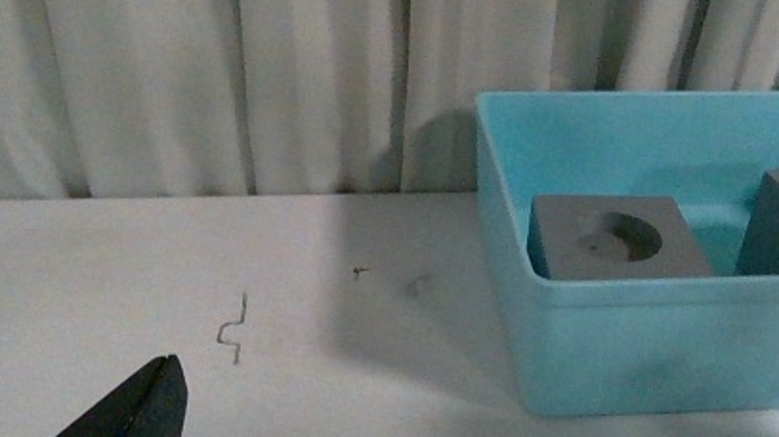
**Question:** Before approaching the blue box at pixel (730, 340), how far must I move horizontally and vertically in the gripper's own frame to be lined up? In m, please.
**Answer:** 0.159 m to the right; 0.191 m down

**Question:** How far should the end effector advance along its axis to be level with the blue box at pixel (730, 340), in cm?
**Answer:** 23.0 cm

